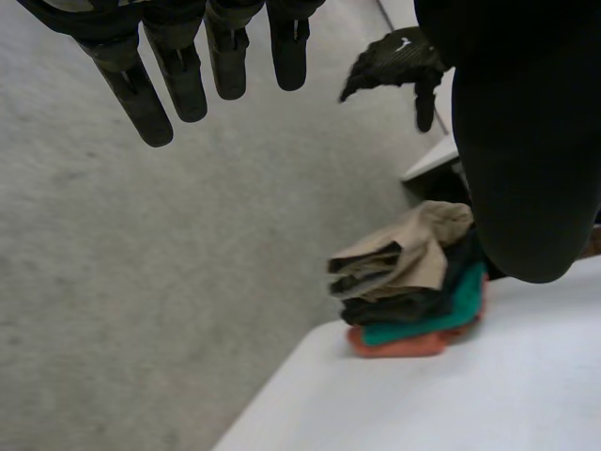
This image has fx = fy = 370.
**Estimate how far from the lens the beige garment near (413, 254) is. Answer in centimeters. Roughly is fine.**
Maybe 55 centimeters.

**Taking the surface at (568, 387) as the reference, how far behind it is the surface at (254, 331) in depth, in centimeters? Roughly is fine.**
By about 45 centimeters.

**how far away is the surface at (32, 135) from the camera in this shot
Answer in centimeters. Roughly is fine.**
The depth is 64 centimeters.

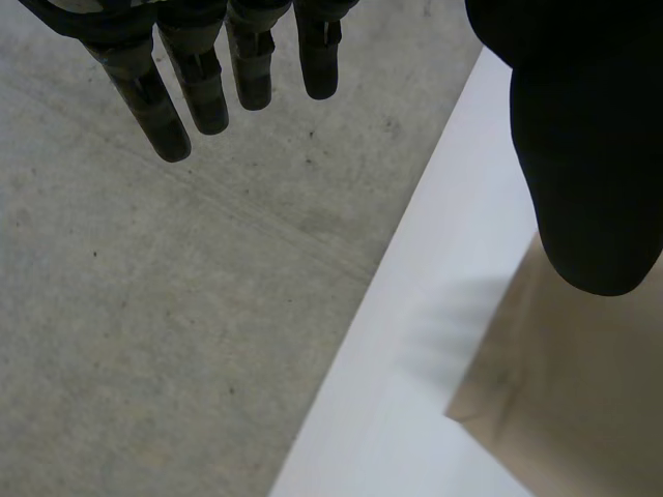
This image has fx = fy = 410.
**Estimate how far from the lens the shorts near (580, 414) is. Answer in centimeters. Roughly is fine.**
Maybe 18 centimeters.

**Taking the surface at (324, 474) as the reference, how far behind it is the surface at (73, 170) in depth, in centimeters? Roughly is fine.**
By about 10 centimeters.

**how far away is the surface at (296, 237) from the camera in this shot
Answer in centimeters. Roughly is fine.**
The depth is 54 centimeters.

